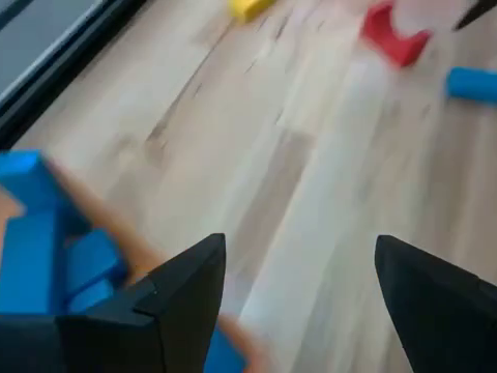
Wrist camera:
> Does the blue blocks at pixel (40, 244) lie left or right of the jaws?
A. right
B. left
B.
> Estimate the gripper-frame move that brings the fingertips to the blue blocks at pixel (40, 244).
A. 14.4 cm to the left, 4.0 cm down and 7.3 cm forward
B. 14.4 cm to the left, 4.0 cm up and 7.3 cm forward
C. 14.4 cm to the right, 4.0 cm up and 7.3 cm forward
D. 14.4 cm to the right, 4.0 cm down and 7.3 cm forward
A.
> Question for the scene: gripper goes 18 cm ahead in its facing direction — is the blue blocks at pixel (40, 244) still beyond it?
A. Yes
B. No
B.
